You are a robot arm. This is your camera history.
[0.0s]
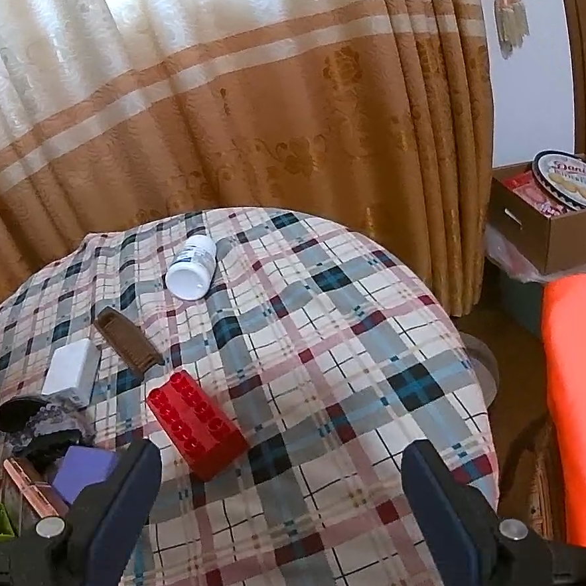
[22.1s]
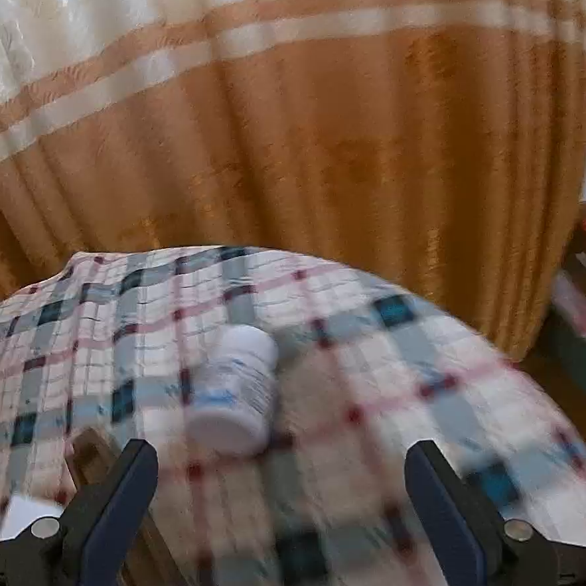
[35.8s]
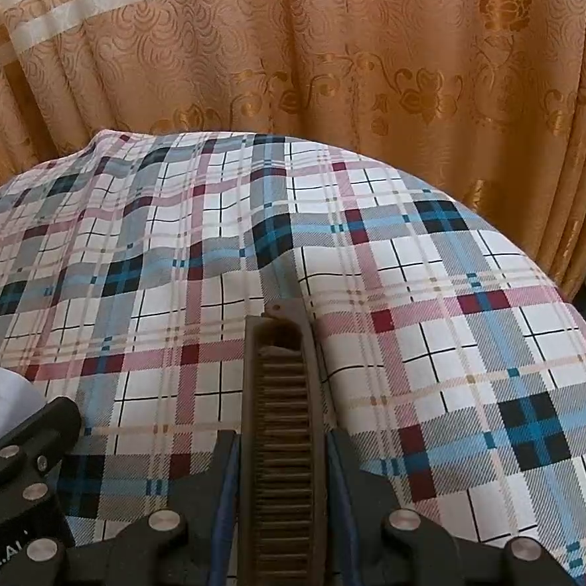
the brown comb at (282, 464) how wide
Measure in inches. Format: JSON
{"value_in": 1}

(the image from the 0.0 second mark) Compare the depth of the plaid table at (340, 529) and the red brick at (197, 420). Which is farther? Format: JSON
{"value": "red brick"}

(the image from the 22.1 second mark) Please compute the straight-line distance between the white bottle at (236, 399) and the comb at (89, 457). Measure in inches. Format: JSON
{"value_in": 3}

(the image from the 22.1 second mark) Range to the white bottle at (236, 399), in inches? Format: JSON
{"value_in": 7}

